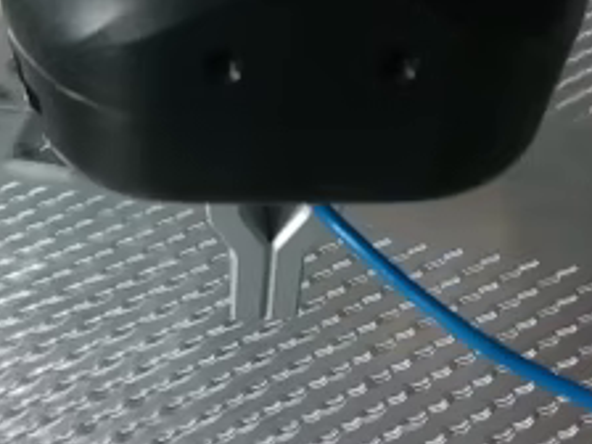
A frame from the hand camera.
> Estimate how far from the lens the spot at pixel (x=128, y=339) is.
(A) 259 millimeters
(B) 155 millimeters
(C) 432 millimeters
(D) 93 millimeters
(C) 432 millimeters
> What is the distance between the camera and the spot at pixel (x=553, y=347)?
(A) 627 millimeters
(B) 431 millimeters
(B) 431 millimeters
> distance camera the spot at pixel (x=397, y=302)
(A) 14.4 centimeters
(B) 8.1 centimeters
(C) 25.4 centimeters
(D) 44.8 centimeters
(D) 44.8 centimeters
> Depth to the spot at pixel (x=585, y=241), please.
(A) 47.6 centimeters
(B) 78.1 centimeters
(A) 47.6 centimeters
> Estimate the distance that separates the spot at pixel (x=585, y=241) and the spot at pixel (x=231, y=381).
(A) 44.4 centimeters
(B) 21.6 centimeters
(B) 21.6 centimeters
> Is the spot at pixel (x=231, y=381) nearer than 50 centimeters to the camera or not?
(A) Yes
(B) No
(A) Yes
